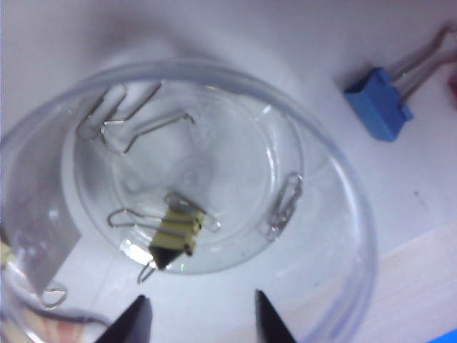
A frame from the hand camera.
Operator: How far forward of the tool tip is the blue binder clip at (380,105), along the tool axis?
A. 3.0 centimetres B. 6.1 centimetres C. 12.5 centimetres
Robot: B. 6.1 centimetres
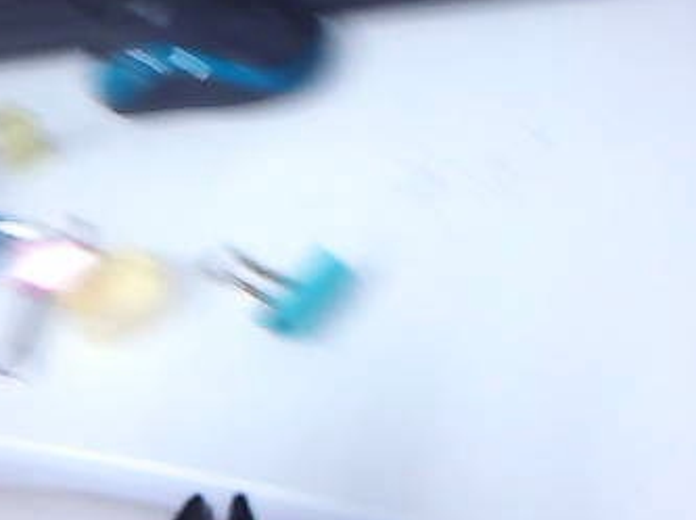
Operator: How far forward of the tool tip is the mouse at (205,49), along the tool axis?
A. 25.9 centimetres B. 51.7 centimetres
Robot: A. 25.9 centimetres
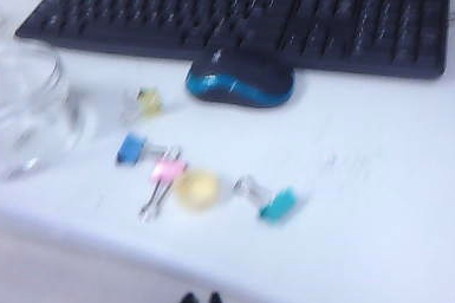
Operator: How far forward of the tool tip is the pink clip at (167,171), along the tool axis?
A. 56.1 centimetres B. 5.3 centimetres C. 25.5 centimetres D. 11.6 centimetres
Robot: C. 25.5 centimetres
